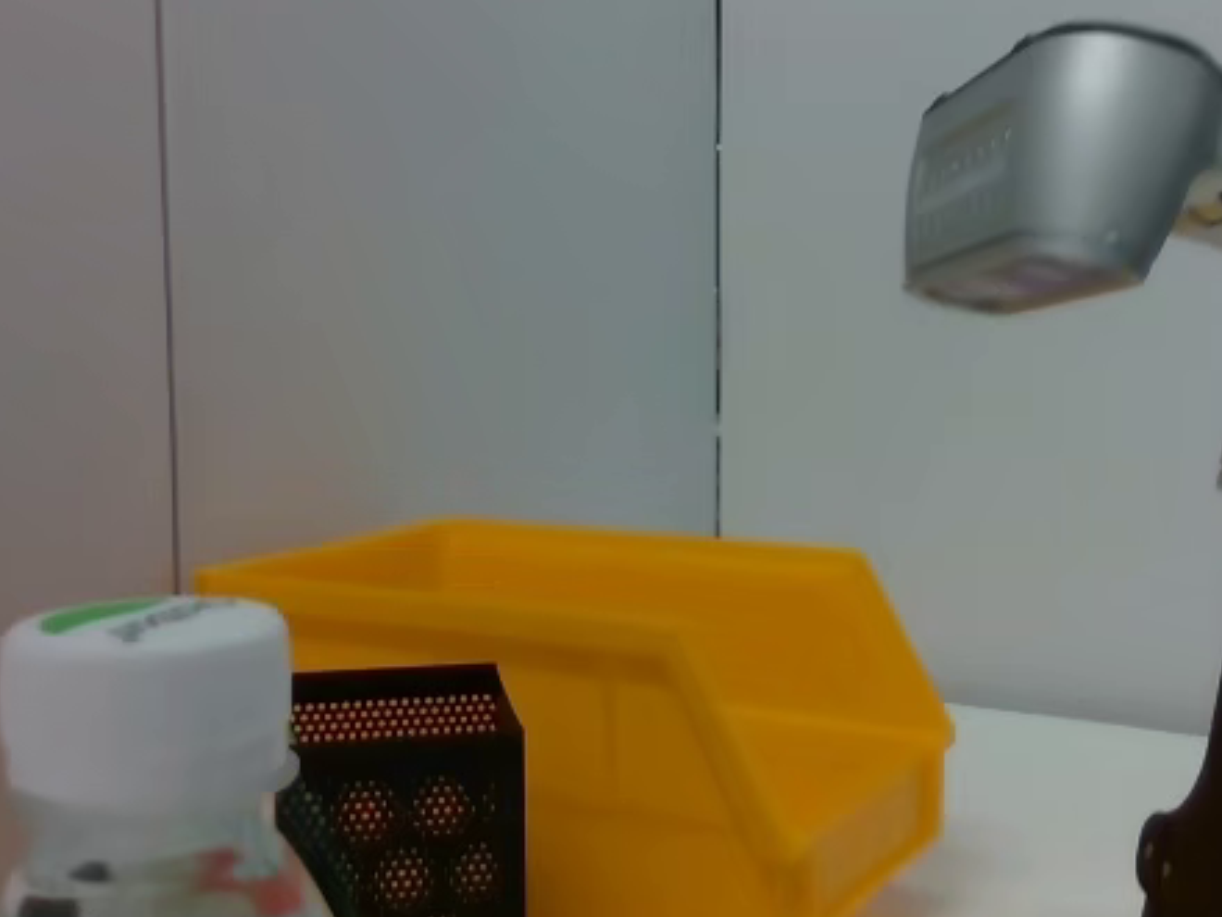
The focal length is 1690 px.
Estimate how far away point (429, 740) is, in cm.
40.5
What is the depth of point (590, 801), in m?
0.498
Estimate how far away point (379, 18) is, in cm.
66.6
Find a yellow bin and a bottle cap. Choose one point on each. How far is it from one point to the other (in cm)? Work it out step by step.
Yellow bin: at (717, 846), depth ≈ 47.7 cm
Bottle cap: at (137, 704), depth ≈ 18.2 cm
Gap across the image ≈ 11.5 cm
Depth gap = 47.7 - 18.2 = 29.5 cm
Straight-line distance = sqrt(gap across the image^2 + depth gap^2) = sqrt(11.5^2 + 29.5^2) = 31.7 cm
